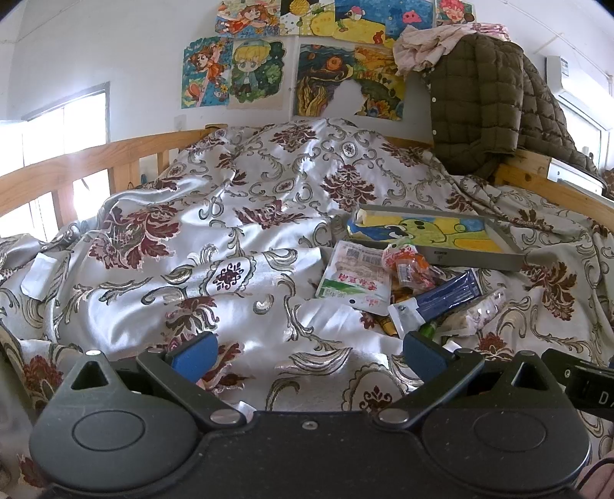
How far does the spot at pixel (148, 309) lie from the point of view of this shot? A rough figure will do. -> ~0.28 m
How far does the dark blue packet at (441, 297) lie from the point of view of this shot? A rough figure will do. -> ~0.36 m
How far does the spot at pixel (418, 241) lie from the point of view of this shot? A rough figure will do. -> ~0.60 m
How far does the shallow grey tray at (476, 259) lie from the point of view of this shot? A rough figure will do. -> ~0.46 m
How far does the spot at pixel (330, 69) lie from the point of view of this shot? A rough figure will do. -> ~1.14 m
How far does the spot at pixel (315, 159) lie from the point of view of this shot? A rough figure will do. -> ~0.84 m
